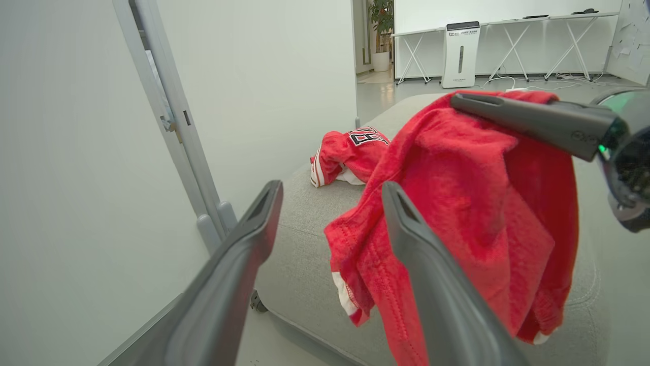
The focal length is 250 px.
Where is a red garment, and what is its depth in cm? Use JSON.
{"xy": [351, 150], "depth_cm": 41.2}
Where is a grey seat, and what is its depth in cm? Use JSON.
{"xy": [294, 285], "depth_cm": 41.3}
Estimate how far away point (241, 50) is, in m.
0.682
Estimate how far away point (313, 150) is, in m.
1.051
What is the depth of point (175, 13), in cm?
52.2
